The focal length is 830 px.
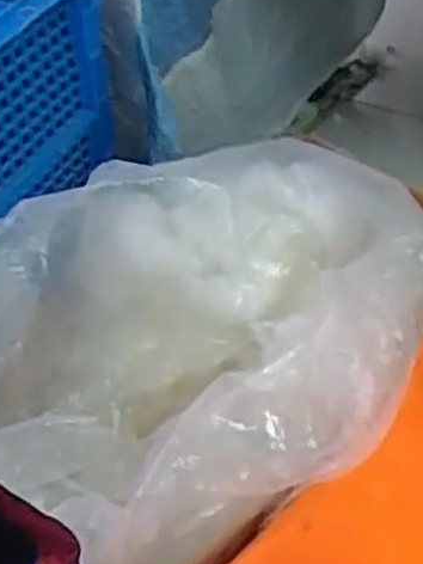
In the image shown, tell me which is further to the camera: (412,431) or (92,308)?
(92,308)

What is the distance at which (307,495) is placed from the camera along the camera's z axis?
2.011 feet

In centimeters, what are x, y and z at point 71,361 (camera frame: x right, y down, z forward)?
(-12.7, 7.2, 75.3)

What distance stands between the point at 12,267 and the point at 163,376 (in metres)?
0.176

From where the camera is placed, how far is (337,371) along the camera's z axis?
628 mm

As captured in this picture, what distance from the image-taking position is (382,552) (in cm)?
61.1

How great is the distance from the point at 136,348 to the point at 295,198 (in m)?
0.213

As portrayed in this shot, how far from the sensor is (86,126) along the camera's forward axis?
829 mm

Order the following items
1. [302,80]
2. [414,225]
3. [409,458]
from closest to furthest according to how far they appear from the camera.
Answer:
[409,458] → [414,225] → [302,80]

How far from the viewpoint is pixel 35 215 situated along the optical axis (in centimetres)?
61.1

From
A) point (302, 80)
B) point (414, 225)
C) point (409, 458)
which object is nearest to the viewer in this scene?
point (409, 458)

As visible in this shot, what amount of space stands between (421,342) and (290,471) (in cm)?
13.3

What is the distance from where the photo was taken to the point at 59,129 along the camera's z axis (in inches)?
30.58

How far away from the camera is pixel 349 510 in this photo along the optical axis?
0.613m

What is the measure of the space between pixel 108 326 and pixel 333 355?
21.2 cm

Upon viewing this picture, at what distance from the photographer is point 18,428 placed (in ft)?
1.927

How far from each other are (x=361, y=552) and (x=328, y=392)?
115 mm

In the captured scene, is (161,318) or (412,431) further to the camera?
(161,318)

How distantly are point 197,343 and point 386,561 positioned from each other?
23.2cm

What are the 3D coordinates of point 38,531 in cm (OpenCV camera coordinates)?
(-7.3, 10.6, 35.5)

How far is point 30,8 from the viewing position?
0.686 m

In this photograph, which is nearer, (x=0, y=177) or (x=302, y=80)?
(x=0, y=177)

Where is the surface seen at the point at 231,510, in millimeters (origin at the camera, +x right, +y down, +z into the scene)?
(14, 165, 609)
